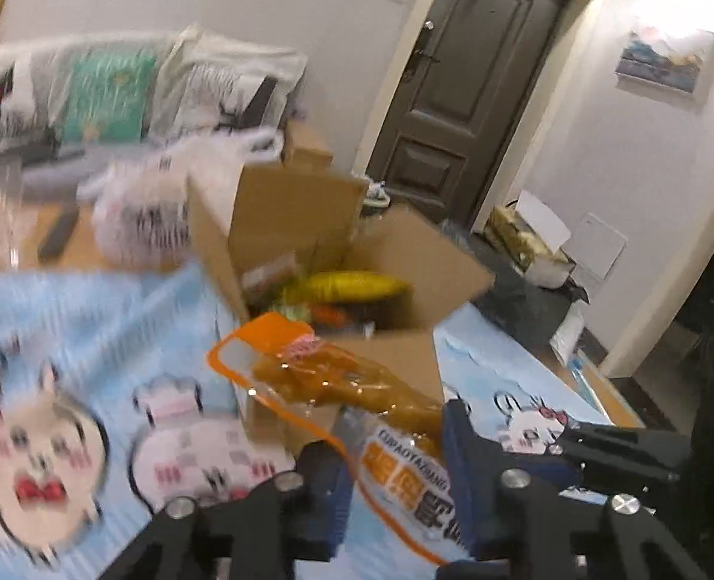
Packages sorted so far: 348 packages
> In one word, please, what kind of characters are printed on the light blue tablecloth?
Cartoon
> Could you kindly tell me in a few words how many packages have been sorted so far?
348 packages
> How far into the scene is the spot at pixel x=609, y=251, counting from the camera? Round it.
Around 1.5m.
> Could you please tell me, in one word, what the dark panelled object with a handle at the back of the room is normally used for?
Entry
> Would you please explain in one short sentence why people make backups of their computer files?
Backups let people recover their files if the originals are lost or damaged.
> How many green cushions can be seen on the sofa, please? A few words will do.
One green cushion
